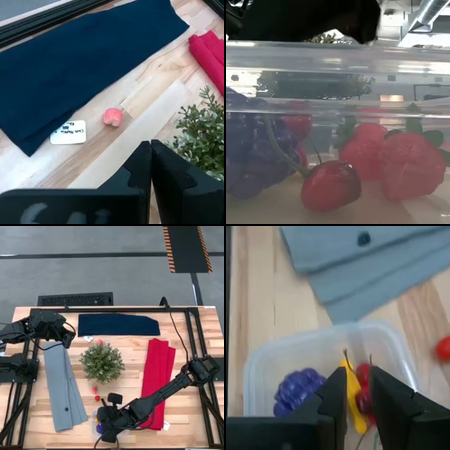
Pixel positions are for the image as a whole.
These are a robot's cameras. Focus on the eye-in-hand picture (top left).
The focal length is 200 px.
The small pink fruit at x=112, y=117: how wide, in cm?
My estimate is 2.9 cm.
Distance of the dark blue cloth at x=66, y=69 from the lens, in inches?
It's about 13.1 in away.
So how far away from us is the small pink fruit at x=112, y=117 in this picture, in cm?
Roughly 31.1 cm from the viewpoint.
